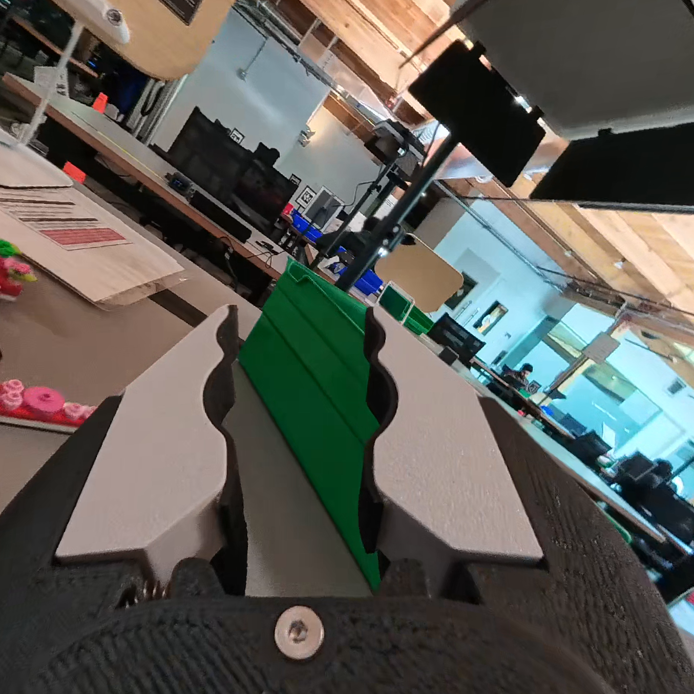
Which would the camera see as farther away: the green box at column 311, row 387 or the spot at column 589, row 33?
The spot at column 589, row 33.
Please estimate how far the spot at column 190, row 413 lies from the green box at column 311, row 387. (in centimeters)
21.4 cm.
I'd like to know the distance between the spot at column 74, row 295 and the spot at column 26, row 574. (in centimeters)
26.5 cm.
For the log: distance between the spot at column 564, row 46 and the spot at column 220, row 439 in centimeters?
48.2 cm.
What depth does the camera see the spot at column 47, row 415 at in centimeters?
16.3 cm.
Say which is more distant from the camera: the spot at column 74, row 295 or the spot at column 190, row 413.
The spot at column 74, row 295.
